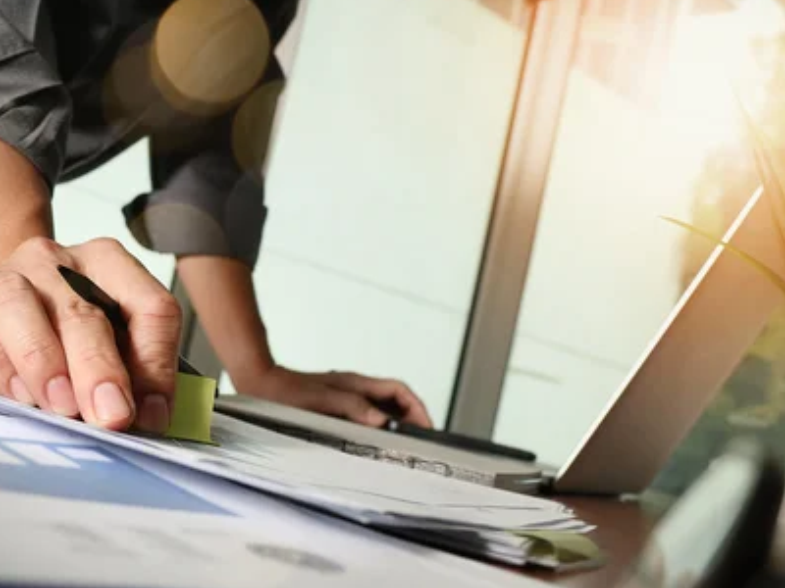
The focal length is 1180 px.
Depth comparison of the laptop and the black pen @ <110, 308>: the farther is the laptop.
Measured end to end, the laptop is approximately 12.6 in.
